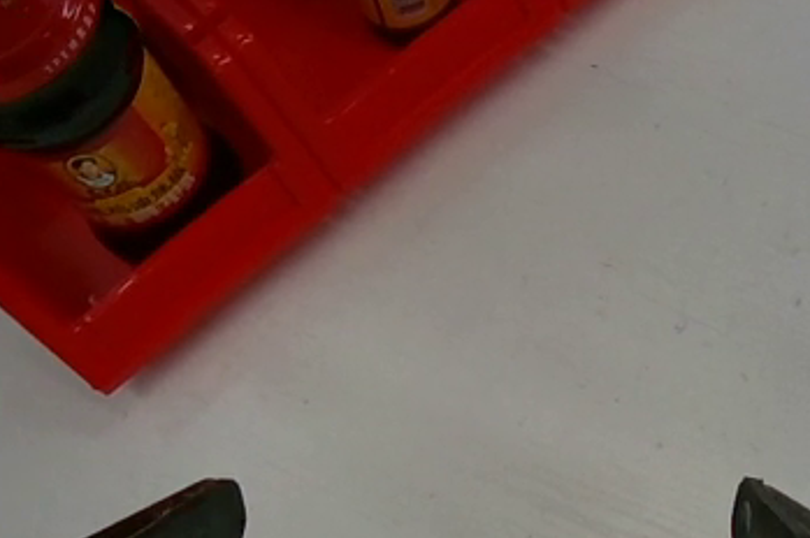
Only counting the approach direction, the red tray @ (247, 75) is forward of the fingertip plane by 21.9 centimetres.
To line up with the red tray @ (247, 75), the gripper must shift left.
